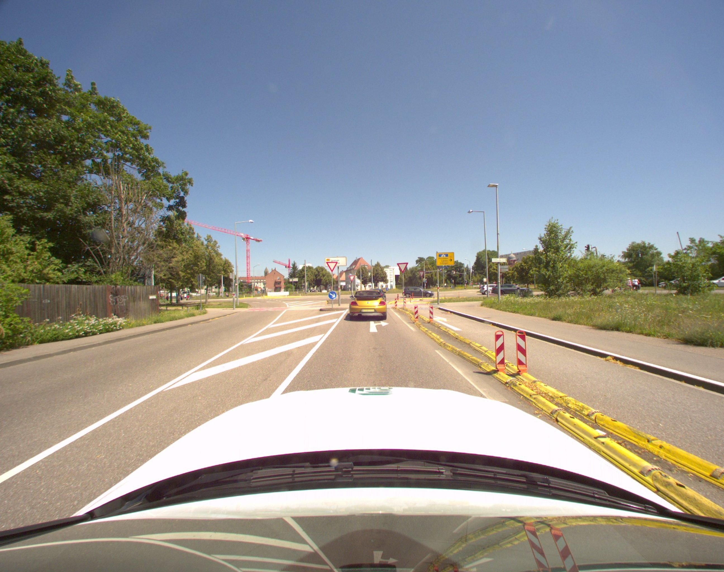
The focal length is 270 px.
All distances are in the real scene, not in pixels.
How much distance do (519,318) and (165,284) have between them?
147 ft

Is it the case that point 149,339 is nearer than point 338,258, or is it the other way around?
point 149,339

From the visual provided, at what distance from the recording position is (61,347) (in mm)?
8358

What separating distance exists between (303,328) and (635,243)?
95.3m

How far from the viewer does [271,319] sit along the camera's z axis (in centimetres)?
1497

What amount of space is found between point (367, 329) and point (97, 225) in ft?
50.2

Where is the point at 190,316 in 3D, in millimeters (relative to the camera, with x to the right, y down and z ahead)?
(-11593, 2108, 17820)

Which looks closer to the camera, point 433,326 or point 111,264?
point 433,326

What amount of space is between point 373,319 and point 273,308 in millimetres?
15575

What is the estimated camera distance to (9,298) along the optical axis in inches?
318

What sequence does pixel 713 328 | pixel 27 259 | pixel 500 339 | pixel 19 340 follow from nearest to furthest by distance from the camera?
pixel 500 339 → pixel 713 328 → pixel 19 340 → pixel 27 259

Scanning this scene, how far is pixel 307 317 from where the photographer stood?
47.7 feet

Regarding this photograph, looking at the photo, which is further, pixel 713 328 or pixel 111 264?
pixel 111 264

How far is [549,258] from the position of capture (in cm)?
2084

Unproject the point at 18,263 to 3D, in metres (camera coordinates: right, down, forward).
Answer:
(-12.67, -0.75, 9.86)

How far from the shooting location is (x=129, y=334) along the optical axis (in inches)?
425

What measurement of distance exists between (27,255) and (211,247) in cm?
2464

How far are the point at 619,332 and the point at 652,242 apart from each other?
295 feet

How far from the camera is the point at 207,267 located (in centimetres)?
3322

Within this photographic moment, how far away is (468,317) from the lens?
44.6 ft

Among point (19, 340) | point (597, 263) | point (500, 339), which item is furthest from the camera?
point (597, 263)

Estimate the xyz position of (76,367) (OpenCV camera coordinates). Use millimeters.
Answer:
(-6575, 1864, 6128)

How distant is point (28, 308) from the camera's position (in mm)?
9380
